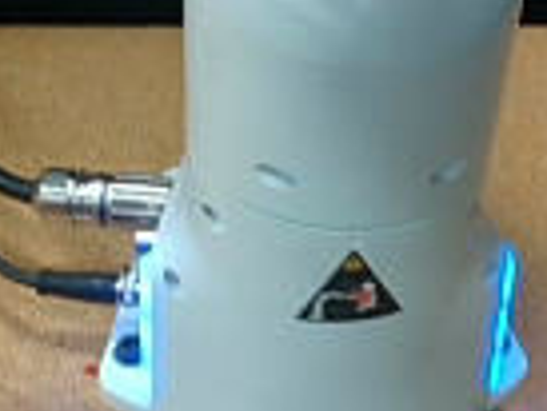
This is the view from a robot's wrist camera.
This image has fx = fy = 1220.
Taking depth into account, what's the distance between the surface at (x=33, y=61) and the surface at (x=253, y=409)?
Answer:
~318 millimeters.
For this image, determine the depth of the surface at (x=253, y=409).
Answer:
~462 millimeters.
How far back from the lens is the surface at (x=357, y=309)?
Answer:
~426 millimeters.
